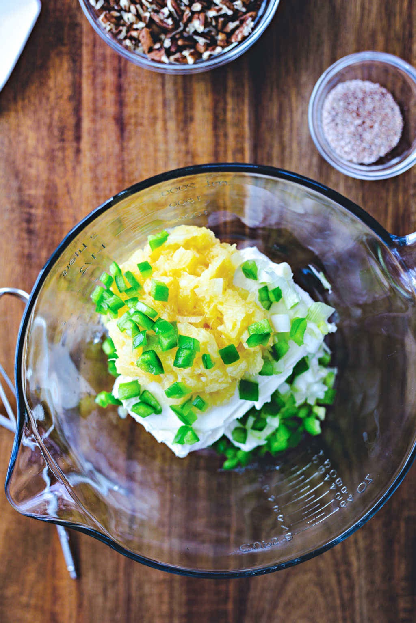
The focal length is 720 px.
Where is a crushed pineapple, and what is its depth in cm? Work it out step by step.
Location: (196, 313)
Endpoints: (182, 225), (209, 404)
Size in pixels = sqrt((209 - 182)^2 + (404 - 225)^2) = 181 px
Real size ≈ 10.0 cm
Depth = focal length * real size / size in pixels = 720 * 10.0 / 181 = 39.8 cm
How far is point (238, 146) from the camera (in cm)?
47.9
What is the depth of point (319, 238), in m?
0.450
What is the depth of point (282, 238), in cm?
45.9
